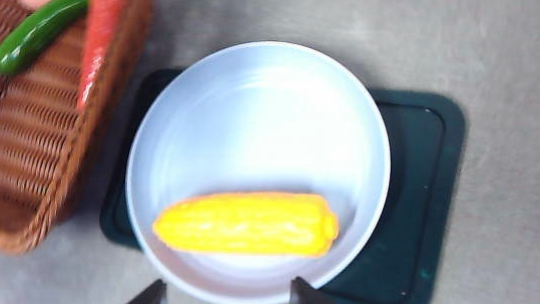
### To bring the basket near <20, 116> over to the green pepper, does the robot need to move it down or up in the image?
up

### Is the plate near <259, 116> on the right-hand or left-hand side of the basket near <20, 116> in this picture?
right

### Taking the corn as the reference point, is the basket near <20, 116> to the right or to the left in the picture?
left

### Is the carrot found to the left or right of the plate near <259, 116> in this wrist-cam image?
left

### Would a person carrying the green pepper over to the plate near <259, 116> have to move it toward the right or the left side of the photo?
right

### is the basket near <20, 116> closer to the camera than the corn or farther? one word please
farther

